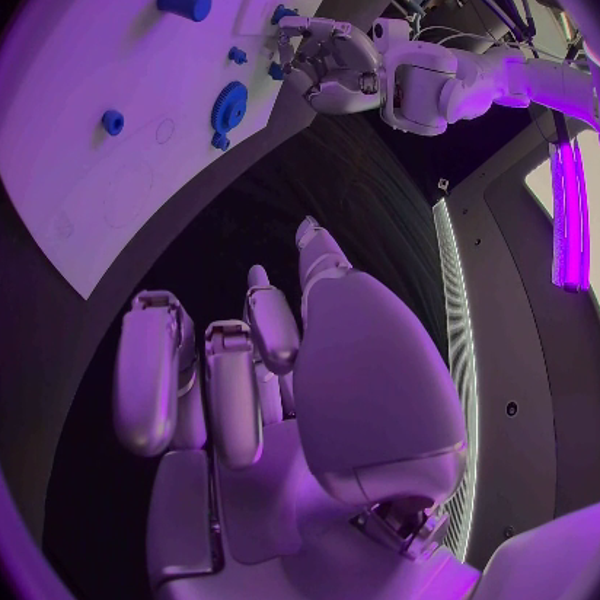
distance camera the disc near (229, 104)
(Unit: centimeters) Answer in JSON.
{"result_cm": 18.9}

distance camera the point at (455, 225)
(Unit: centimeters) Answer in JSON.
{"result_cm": 195.9}

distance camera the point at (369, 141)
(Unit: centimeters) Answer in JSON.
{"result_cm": 190.1}

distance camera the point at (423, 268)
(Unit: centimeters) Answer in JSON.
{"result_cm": 148.8}

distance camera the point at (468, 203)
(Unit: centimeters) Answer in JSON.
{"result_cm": 185.9}

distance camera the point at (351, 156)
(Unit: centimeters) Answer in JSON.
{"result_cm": 142.6}

